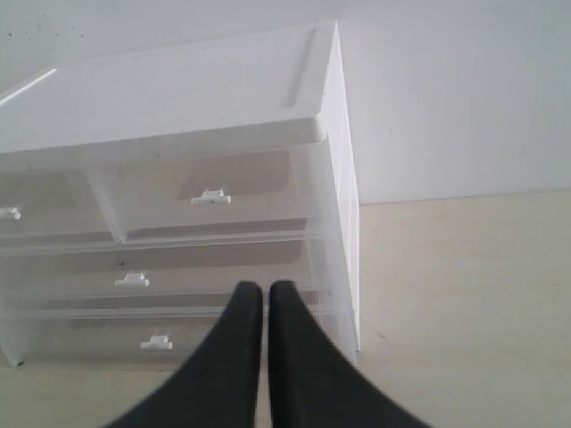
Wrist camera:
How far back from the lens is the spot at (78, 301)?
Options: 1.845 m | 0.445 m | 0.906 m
0.445 m
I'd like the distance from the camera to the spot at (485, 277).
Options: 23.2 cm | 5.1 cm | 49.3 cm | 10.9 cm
49.3 cm
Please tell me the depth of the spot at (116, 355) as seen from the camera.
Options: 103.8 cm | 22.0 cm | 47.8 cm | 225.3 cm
47.8 cm
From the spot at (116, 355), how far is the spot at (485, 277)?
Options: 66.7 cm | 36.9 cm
36.9 cm
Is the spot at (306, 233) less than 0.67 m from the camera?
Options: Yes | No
Yes
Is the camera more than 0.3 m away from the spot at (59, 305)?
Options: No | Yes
Yes
